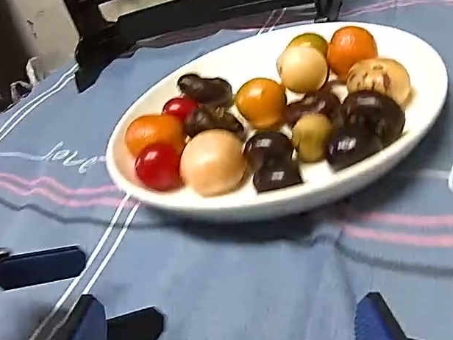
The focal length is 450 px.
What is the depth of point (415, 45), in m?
0.32
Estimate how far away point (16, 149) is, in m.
0.49
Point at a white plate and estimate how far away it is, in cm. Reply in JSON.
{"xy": [248, 58], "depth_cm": 42.1}
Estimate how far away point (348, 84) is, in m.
0.30
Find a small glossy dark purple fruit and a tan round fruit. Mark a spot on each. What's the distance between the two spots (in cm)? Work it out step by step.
Small glossy dark purple fruit: at (351, 145), depth ~ 25.0 cm
Tan round fruit: at (212, 161), depth ~ 28.0 cm
Offset across the image ~ 8.0 cm
Depth offset = 28.0 - 25.0 = 3.0 cm
Distance = sqrt(offset across the image**2 + depth offset**2) = sqrt(8.0**2 + 3.0**2) = 8.5 cm
